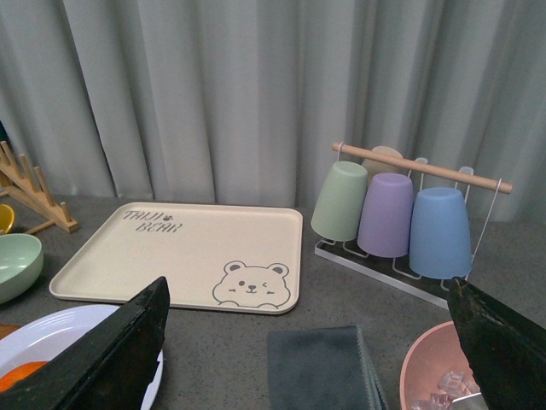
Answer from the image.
In the depth comparison of the spot at [176, 108] and the spot at [410, 330], the closer one is the spot at [410, 330].
Judging by eye, the spot at [415, 170] is 48.3 cm from the camera.
The actual distance between the spot at [463, 99] and the spot at [415, 170] is close to 22.4 cm.
The spot at [271, 214] appears at a camera distance of 69.7 cm.
In this image, the depth of the spot at [463, 99] is roughly 59.6 cm.
Seen from the camera, the spot at [519, 137] lies at a depth of 60.9 cm.
From the lens, the spot at [39, 277] is about 54.4 cm away.
Between the spot at [176, 108] and the spot at [519, 137], the distance is 62.9 cm.
